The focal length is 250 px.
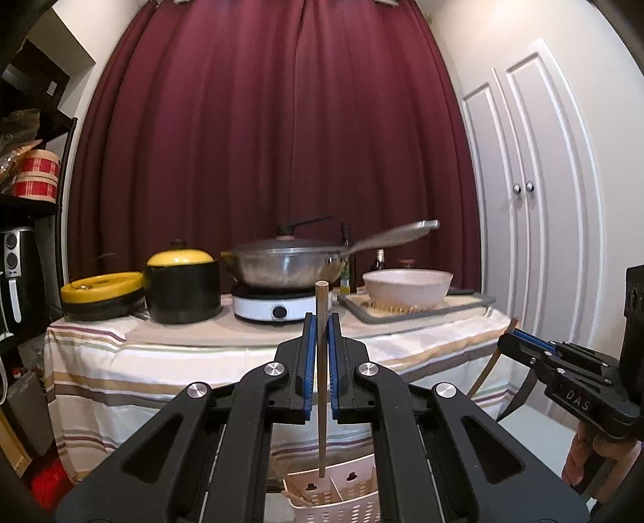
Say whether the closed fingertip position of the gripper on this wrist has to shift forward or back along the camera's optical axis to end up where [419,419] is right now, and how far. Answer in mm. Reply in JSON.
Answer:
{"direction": "back", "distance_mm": 69}

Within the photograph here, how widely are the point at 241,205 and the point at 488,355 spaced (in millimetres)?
897

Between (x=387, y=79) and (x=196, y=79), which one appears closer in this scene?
(x=196, y=79)

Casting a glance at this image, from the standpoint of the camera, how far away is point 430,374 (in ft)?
1.396

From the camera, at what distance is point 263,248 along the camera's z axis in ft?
1.581

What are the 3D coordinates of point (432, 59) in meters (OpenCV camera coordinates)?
(0.521, -0.948, 0.795)

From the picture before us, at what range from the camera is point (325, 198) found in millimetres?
915

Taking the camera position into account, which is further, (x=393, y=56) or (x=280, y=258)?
(x=393, y=56)

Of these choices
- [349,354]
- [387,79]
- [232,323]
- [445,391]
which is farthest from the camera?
[387,79]

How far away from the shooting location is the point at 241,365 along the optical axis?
396 mm

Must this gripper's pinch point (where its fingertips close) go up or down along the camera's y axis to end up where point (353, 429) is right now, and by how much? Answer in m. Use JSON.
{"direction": "down", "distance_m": 0.298}

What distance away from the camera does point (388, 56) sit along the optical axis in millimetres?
881

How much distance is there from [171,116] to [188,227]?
0.476 metres

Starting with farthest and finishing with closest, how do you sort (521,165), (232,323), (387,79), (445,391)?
(387,79) > (521,165) > (232,323) > (445,391)

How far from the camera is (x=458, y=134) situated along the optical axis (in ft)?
2.729

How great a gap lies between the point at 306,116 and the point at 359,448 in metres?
1.056

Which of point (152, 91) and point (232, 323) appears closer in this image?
point (232, 323)

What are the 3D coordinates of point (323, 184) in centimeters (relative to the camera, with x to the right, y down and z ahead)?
(0.4, -28.5, 91.0)

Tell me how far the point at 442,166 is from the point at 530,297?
25.02 inches

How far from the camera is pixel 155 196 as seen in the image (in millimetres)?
759

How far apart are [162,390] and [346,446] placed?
376 mm

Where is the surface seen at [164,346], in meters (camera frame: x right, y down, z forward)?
(-0.317, 0.174, 0.403)

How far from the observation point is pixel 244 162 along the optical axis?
84.3cm

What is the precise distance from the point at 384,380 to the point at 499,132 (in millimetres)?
1170

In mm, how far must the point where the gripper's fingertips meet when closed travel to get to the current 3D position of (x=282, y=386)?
58

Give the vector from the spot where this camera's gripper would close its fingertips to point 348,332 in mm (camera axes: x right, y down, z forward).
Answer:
(55, 113, 360)

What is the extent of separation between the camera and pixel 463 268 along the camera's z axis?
87.0cm
